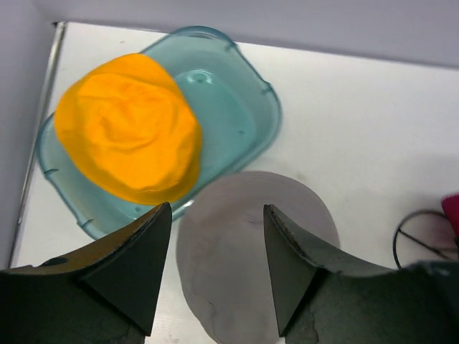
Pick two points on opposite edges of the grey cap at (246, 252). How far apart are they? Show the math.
Actual size ≈ 21.7 cm
Edge pixels: (201, 323), (293, 180)
Size in the image = sqrt((293 - 201)^2 + (323 - 180)^2) = 170 px
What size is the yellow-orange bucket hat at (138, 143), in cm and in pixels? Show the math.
Actual size ≈ 22.5 cm
Edge pixels: (90, 72), (176, 200)
Size in the image = sqrt((176 - 90)^2 + (200 - 72)^2) = 154 px
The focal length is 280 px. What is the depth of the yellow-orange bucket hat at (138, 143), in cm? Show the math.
Depth = focal length * actual size / size in the image = 280 * 22.5 / 154 = 40.9 cm
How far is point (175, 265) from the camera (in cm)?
49.0
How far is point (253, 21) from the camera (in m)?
0.509
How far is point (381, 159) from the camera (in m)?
0.534
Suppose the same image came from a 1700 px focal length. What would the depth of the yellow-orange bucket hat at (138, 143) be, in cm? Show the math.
Depth = focal length * actual size / size in the image = 1700 * 22.5 / 154 = 248.4 cm
